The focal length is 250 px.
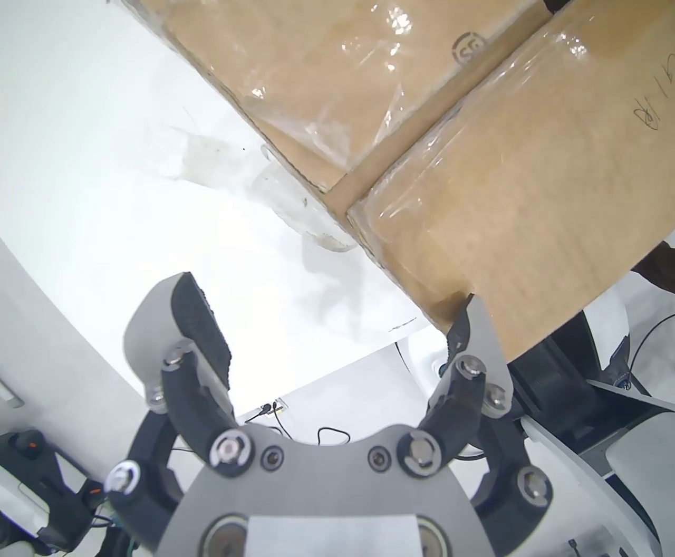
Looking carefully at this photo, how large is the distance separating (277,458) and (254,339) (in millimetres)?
265

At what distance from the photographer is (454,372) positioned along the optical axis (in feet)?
0.27

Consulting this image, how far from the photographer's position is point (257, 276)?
0.28 meters

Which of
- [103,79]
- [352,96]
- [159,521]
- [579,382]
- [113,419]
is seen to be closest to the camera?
[159,521]

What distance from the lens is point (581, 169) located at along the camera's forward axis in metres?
0.11

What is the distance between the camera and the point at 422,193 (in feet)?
0.38

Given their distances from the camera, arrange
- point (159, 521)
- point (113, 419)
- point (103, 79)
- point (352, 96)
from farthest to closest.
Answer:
point (113, 419) > point (103, 79) > point (352, 96) > point (159, 521)

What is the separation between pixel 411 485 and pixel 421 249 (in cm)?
9.7

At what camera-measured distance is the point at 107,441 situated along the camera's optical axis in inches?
46.38

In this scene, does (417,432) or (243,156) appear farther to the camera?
(243,156)

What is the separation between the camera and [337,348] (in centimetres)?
31.7

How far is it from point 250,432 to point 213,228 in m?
0.25

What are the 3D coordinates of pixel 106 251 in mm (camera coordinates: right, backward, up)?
(-251, -272, 34)

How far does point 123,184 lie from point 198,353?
0.870ft

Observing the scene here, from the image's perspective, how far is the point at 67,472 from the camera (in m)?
1.16

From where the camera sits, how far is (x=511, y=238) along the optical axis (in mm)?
123

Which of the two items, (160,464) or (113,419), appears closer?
(160,464)

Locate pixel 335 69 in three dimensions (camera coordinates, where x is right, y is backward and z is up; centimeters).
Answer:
(0.2, -8.2, 7.1)

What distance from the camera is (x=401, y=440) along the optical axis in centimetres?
6.1

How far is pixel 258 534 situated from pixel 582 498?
2.55 metres

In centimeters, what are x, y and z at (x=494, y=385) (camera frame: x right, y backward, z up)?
(5.6, -8.2, -3.5)

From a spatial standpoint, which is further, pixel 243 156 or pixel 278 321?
pixel 278 321

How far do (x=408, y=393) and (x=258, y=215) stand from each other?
1091mm
